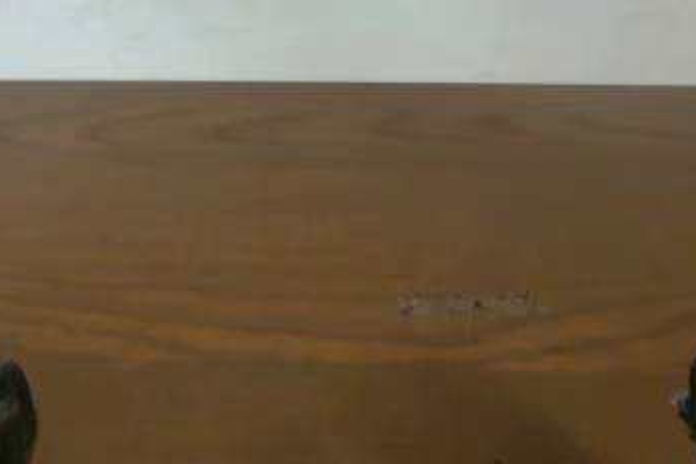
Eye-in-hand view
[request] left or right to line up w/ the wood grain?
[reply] Left.
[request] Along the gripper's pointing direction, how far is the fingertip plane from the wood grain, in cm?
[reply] 28.4 centimeters.
